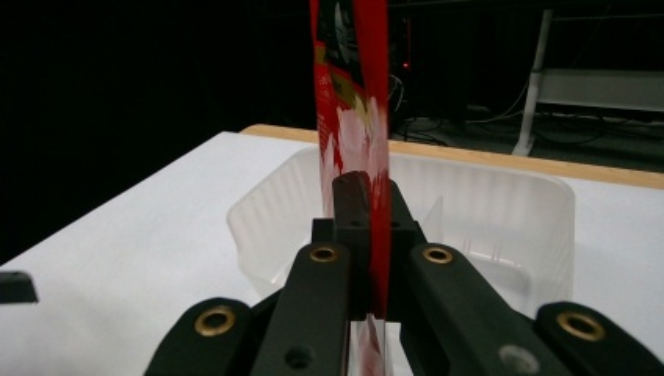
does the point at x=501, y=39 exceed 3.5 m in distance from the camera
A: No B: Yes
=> A
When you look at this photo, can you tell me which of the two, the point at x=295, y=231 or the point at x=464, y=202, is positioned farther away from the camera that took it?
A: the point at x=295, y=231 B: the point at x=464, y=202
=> A
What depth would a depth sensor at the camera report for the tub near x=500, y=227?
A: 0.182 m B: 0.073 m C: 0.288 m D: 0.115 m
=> C
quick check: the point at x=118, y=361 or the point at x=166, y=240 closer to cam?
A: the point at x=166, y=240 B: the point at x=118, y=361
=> B
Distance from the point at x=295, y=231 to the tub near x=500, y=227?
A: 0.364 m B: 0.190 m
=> B
